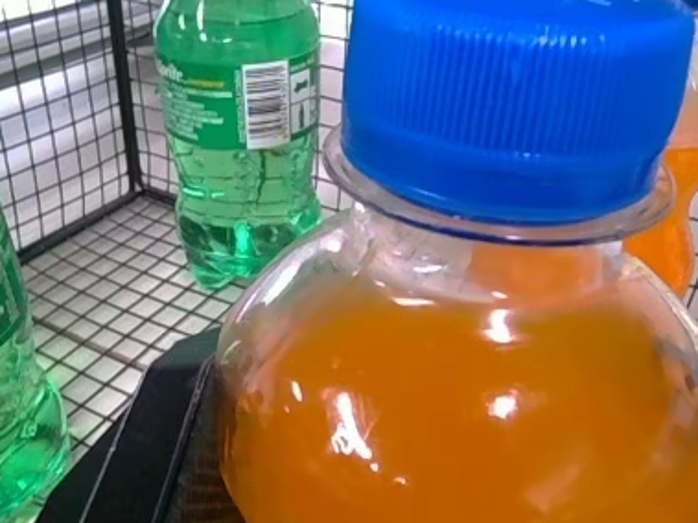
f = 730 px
- From the camera, how far is the point at (179, 477) in mm? Just the number.
= 66
- I'm checking: the point at (551, 345) further than 130 millimeters from the camera? Write 1 for yes and 0 for no.
= 0
- camera to the point at (593, 507) distance pls
In mm, please. Just the number.
= 66
- Range to the point at (245, 127) in mm? Just the number.
= 288
- How much greater is the camera distance to the point at (181, 23) than to the point at (144, 402) in mm? Just the number.
= 189
- How far back from the lens is the point at (455, 266) in mm? Just the number.
= 67
